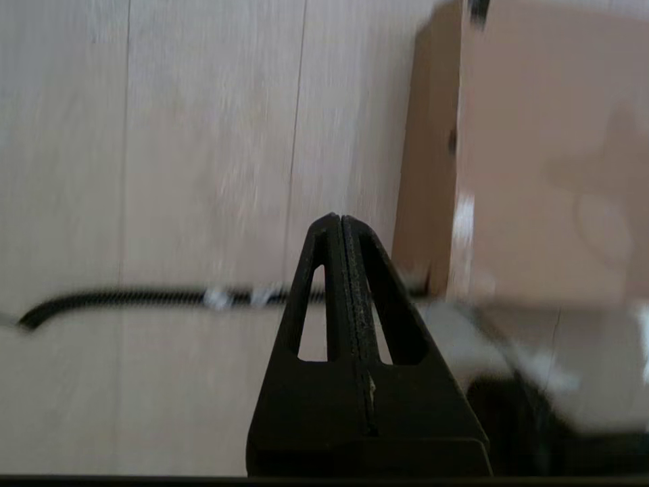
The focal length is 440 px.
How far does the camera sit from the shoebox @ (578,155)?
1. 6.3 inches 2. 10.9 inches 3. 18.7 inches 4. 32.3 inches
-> 3
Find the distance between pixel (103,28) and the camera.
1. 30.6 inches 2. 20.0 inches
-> 2
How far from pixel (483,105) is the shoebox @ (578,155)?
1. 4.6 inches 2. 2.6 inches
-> 1
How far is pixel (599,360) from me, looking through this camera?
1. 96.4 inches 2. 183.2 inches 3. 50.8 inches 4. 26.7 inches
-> 4
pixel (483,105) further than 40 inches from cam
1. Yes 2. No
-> 2
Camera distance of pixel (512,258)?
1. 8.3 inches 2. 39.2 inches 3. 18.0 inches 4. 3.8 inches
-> 3
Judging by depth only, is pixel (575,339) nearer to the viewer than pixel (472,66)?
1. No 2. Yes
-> 1
